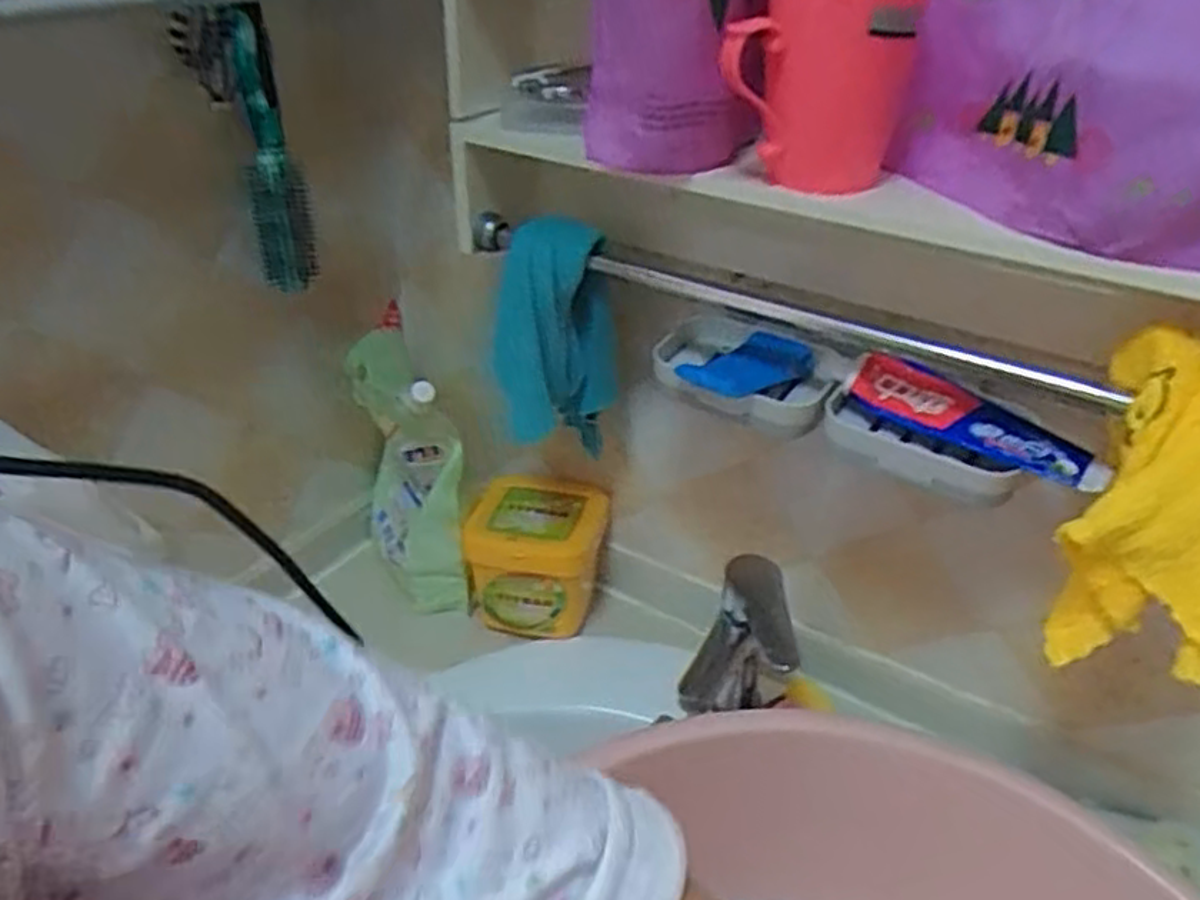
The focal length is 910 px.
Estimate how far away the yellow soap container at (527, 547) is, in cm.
87.1
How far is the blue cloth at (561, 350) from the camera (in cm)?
72.2
